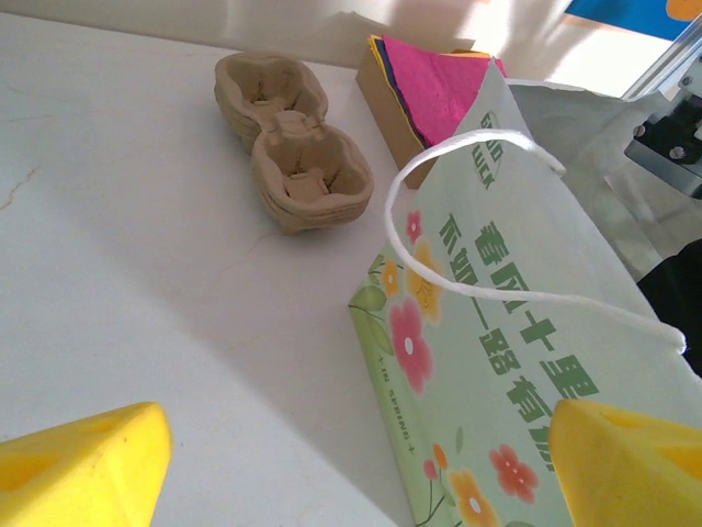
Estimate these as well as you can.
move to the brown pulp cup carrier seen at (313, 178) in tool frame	left 1.7 inches, then down 1.7 inches, then forward 14.5 inches
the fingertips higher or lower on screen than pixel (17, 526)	higher
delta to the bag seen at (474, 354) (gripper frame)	right 2.5 inches, then down 2.8 inches, then forward 4.6 inches
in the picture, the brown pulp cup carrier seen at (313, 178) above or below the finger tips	above
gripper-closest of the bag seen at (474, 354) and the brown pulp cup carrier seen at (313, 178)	bag
